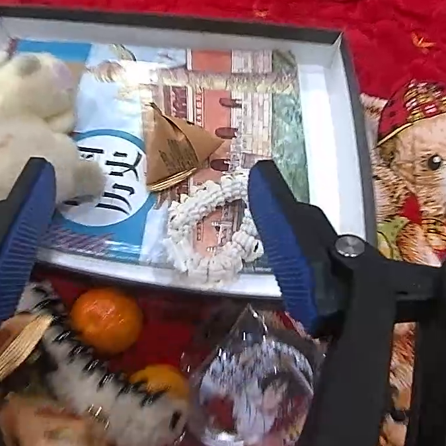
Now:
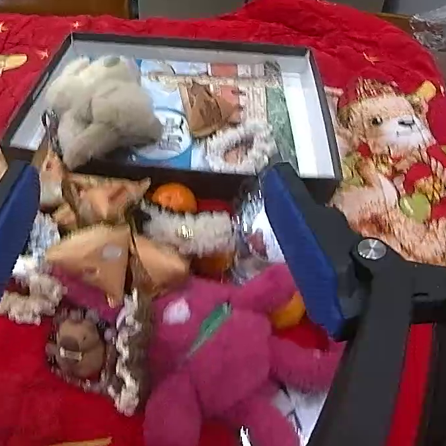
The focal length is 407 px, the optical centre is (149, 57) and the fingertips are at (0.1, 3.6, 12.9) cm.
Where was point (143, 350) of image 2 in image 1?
out of view
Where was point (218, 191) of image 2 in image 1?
[180, 304]
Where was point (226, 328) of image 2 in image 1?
out of view
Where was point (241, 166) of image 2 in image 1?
[219, 259]
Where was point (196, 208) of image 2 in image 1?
[137, 344]
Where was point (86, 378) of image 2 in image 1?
out of view
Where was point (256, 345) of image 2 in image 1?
out of view
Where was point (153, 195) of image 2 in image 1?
[72, 311]
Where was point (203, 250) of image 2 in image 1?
out of view
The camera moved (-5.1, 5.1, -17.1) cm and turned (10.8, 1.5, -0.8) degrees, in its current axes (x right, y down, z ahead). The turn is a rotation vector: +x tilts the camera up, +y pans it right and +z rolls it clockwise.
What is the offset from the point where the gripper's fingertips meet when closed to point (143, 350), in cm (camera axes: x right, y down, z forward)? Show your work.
Match in image 1: out of view, so can't triangulate
Depth by eye ≈ 18.5 cm
Right of the camera ≈ -0.4 cm
Down from the camera ≈ 16.5 cm
Offset = (right, down, depth) - fingertips = (-0.4, 16.5, 18.5) - (0.1, 3.6, 12.9) = (-0.5, 12.9, 5.6) cm
Between the fingers? no
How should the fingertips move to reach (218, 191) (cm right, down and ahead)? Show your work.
Match in image 1: (180, 304)
Lens distortion: too large to triangulate
Depth by eye ≈ 33.2 cm
Right of the camera ≈ 5.9 cm
Down from the camera ≈ 11.6 cm
Offset = (right, down, depth) - fingertips = (5.9, 11.6, 33.2) - (0.1, 3.6, 12.9) = (5.8, 8.0, 20.3) cm
Between the fingers? no
